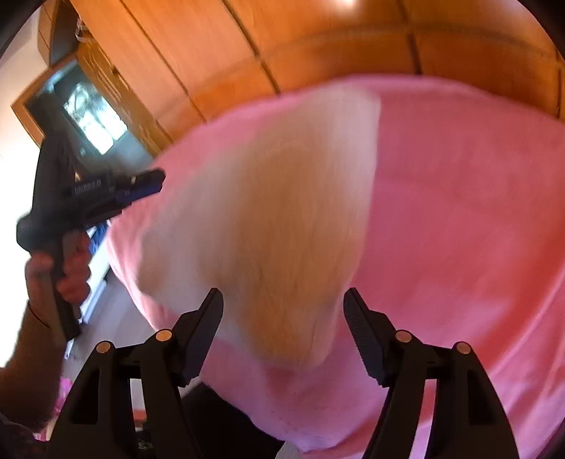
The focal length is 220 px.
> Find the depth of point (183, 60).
The camera is 55.1 cm from point (183, 60).
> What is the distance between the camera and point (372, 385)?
11.5 cm or so.
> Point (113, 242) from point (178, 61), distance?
My estimate is 63.1 cm.
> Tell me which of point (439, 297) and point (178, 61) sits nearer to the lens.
Point (439, 297), it seems.
